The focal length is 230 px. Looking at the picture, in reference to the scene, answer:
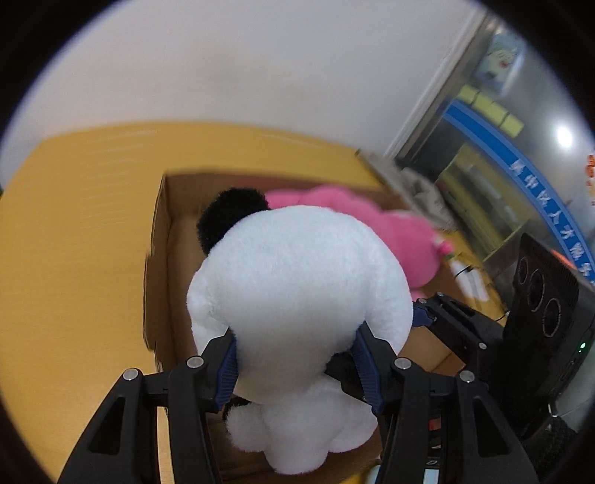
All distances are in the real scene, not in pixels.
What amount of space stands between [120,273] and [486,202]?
1.078 meters

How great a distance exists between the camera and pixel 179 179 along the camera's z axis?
9.54 inches

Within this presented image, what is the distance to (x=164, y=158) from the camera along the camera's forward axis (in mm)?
372

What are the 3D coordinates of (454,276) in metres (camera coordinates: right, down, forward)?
(0.287, 0.035, 0.350)

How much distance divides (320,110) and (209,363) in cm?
76.5

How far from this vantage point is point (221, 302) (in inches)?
3.95

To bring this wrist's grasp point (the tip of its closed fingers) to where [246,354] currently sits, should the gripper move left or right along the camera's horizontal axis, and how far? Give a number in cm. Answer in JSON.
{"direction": "left", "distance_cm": 2.4}

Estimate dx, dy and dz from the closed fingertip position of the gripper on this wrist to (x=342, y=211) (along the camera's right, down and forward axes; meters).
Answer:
(0.051, -0.087, 0.126)

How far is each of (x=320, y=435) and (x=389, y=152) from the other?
3.463 feet

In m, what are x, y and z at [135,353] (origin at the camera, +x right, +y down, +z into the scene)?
(-0.169, 0.099, 0.177)

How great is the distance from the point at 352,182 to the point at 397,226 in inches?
12.54

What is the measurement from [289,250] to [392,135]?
96.7 centimetres

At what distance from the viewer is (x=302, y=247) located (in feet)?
0.336

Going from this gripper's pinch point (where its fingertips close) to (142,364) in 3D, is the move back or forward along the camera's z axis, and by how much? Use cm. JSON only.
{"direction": "forward", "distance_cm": 4.3}

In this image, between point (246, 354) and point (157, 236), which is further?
point (157, 236)

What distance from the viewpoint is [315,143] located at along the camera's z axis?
2.236 ft

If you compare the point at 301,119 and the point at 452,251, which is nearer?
the point at 452,251

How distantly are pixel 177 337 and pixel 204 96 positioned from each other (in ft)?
1.923

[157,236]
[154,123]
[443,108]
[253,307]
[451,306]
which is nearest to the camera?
[253,307]

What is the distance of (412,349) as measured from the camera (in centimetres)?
31.3

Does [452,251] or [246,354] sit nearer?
[246,354]

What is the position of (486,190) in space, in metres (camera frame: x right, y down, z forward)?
(0.740, -0.263, 0.643)

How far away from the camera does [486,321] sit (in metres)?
0.128

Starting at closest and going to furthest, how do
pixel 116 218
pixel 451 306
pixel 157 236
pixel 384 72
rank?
pixel 451 306, pixel 157 236, pixel 116 218, pixel 384 72

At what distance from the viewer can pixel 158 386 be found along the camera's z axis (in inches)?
2.61

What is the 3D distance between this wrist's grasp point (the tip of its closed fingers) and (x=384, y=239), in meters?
0.195

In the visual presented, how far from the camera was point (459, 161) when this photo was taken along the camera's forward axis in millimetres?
723
